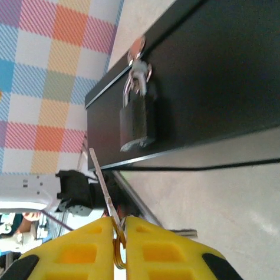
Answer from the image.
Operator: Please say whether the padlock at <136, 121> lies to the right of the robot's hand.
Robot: Yes.
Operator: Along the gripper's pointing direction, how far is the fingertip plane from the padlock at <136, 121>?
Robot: Approx. 2.6 inches.
